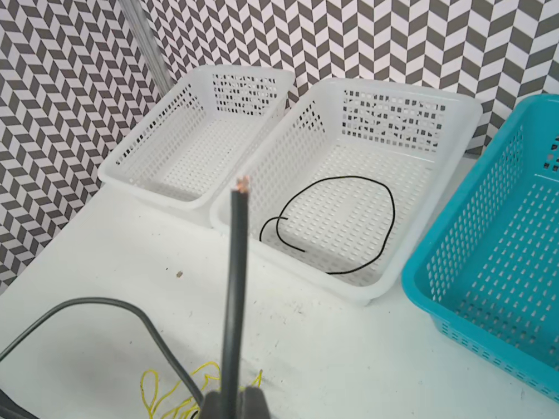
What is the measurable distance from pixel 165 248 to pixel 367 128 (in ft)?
1.33

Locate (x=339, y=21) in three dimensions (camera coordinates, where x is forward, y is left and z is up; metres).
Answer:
(0.591, -0.087, 0.271)

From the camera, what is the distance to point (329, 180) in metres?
0.69

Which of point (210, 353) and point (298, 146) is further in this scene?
point (298, 146)

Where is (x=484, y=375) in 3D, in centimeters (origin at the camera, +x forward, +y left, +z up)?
(45.4, -21.4, -16.7)

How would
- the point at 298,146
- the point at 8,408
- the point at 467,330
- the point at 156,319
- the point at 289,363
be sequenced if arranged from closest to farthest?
the point at 8,408 < the point at 467,330 < the point at 289,363 < the point at 156,319 < the point at 298,146

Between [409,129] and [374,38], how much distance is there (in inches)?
5.61

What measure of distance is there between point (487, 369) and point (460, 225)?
0.15 metres

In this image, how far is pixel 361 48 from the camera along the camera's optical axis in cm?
60.1

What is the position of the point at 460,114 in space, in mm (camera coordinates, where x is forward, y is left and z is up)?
(562, -241, 124)

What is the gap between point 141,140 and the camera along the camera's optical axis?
0.74 metres

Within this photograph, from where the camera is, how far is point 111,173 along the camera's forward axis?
2.276 feet

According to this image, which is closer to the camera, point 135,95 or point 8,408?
point 8,408

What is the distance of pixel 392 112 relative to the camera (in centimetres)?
63.1

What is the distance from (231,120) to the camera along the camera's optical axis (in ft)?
2.80

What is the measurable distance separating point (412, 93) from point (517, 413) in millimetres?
393

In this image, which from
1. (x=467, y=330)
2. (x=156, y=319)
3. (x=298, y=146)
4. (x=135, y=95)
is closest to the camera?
(x=467, y=330)

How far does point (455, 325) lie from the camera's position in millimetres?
399

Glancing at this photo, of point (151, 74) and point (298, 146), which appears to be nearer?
point (298, 146)

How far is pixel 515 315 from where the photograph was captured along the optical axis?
482mm

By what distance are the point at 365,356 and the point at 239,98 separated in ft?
1.76

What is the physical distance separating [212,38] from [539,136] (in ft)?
1.81

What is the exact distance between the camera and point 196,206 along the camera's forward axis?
0.58 m
